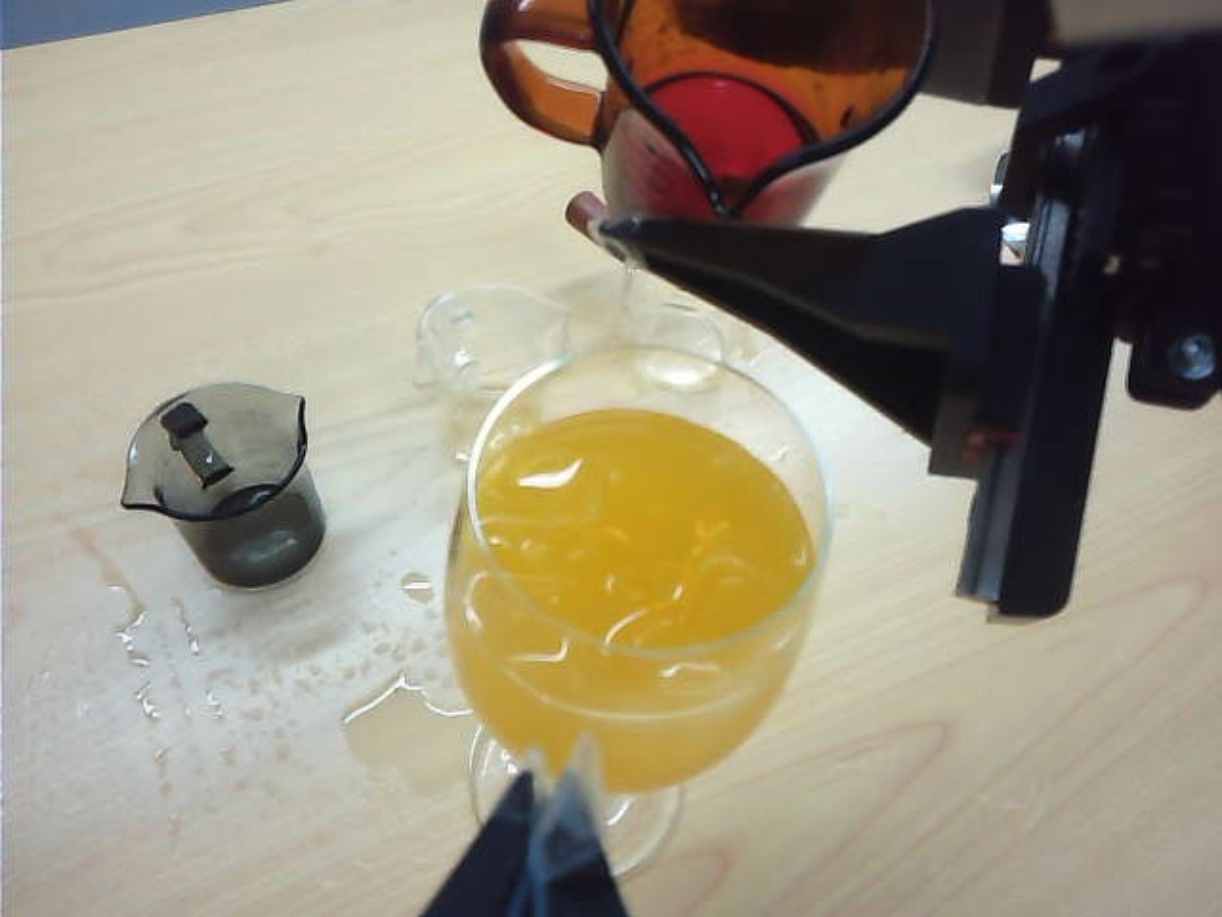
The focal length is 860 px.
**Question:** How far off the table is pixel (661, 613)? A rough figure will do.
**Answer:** 18 centimeters

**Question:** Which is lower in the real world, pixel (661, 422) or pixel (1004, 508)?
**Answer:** pixel (661, 422)

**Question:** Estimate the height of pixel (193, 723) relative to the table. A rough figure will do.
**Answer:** 0 centimeters

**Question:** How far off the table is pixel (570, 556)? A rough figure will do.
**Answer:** 18 centimeters

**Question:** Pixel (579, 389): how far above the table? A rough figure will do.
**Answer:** 19 centimeters

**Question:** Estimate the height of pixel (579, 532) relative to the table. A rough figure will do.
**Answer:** 18 centimeters

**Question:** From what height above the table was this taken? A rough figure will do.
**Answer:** 32 centimeters

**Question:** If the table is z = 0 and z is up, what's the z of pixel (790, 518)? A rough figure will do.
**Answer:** 18 centimeters

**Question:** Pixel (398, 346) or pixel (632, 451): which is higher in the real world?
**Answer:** pixel (632, 451)

